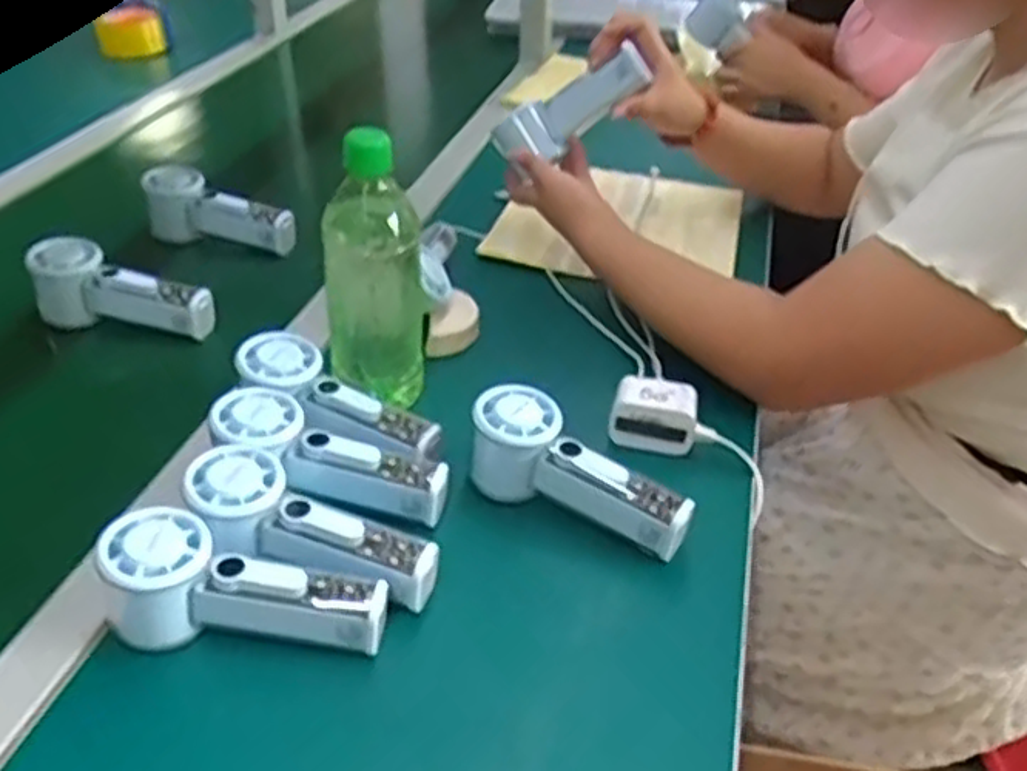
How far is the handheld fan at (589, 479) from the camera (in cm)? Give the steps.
Edge pixels: (473, 430), (695, 510)
Physical size: about 15.6 cm
Apparent size = sqrt((695 - 473)^2 + (510 - 430)^2) = 236 px
Focal length: about 930 px
Depth = focal length * physical size / apparent size = 930 * 15.6 / 236 = 61.5 cm
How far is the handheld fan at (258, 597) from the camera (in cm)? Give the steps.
Edge pixels: (99, 578), (386, 584)
Physical size: about 15.8 cm
Apparent size = sqrt((386 - 99)^2 + (584 - 578)^2) = 287 px
Depth = focal length * physical size / apparent size = 930 * 15.8 / 287 = 51.2 cm
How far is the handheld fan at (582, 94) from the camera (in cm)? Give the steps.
Edge pixels: (501, 156), (648, 67)
Physical size: about 16.1 cm
Apparent size = sqrt((648 - 501)^2 + (156 - 67)^2) = 172 px
Depth = focal length * physical size / apparent size = 930 * 16.1 / 172 = 87.1 cm
